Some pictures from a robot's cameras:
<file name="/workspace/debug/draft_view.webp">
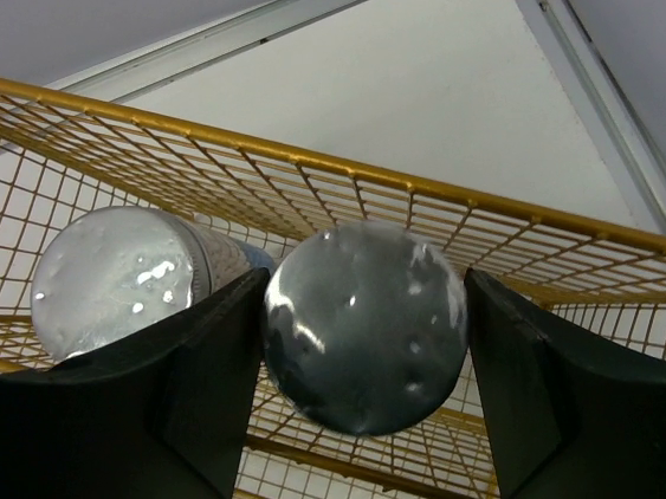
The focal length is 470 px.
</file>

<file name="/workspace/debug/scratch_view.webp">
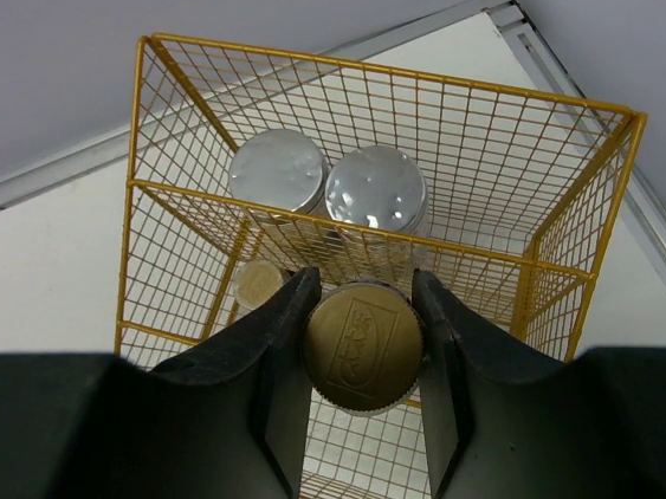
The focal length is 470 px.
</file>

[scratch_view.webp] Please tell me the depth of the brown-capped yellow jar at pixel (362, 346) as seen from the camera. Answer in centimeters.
It's 10.4 cm away.
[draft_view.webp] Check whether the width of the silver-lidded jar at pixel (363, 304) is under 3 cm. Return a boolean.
false
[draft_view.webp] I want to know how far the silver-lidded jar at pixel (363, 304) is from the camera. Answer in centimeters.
Maybe 11.1 cm.
